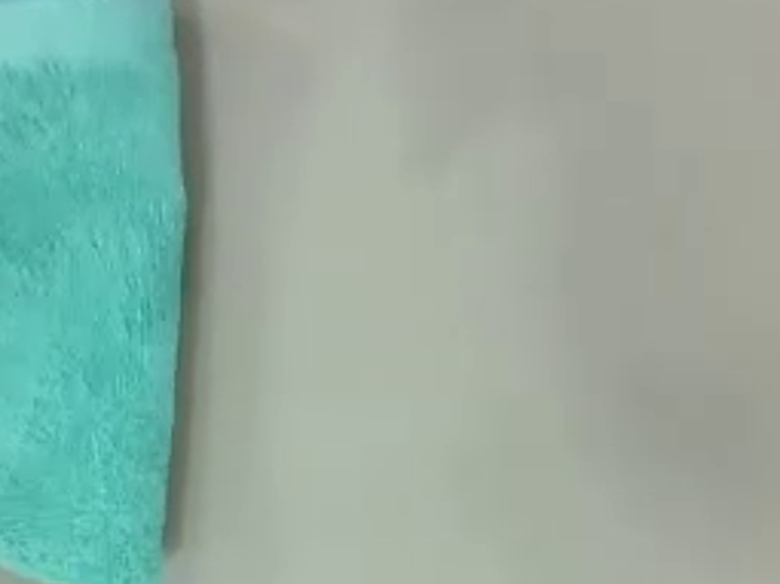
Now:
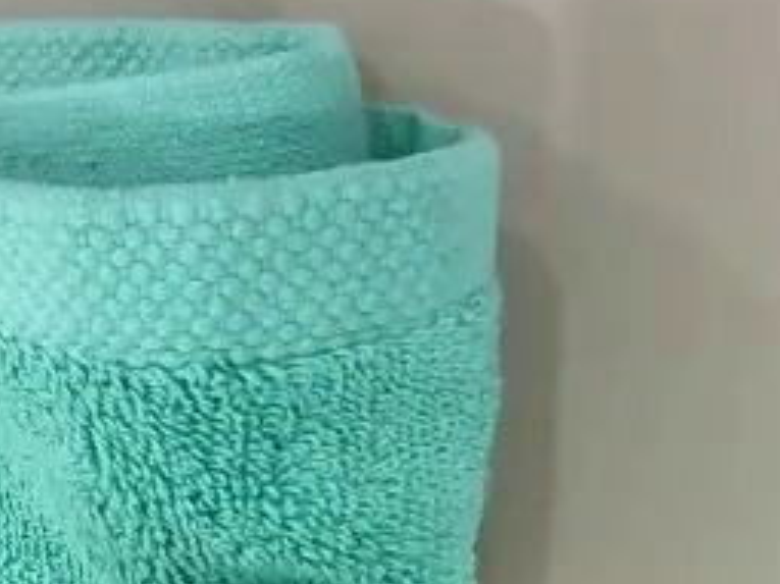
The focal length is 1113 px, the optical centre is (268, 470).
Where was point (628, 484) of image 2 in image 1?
[254, 155]
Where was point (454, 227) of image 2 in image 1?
[132, 31]
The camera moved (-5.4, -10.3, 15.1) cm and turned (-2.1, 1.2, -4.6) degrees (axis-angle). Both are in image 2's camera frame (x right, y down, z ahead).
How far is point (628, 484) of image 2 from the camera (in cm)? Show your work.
Match in image 1: (254, 155)
Lens distortion: too large to triangulate
Depth: about 15.2 cm
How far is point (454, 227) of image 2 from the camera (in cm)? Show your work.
Match in image 1: (132, 31)
Lens distortion: too large to triangulate
Depth: about 12.5 cm
